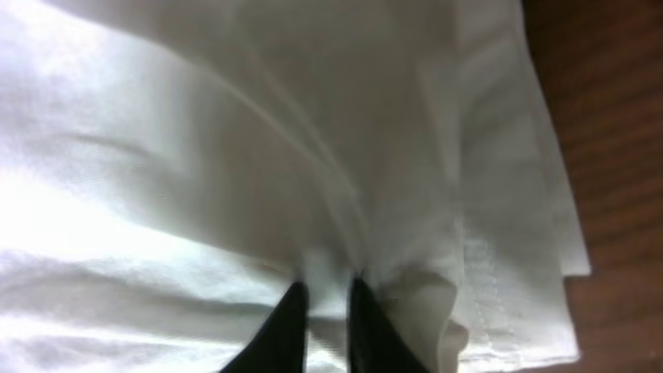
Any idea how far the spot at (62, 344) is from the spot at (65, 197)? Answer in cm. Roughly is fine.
The distance of the spot at (62, 344) from the spot at (65, 197) is about 6 cm.

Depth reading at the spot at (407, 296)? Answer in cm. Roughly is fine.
The camera depth at the spot at (407, 296) is 9 cm.

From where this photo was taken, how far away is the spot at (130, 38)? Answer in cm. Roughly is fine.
Measured from the camera, the spot at (130, 38) is 7 cm away.

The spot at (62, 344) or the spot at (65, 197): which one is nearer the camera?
Between the spot at (62, 344) and the spot at (65, 197), the one that comes first in depth is the spot at (65, 197).

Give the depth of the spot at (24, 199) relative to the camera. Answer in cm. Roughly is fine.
Measured from the camera, the spot at (24, 199) is 9 cm away.

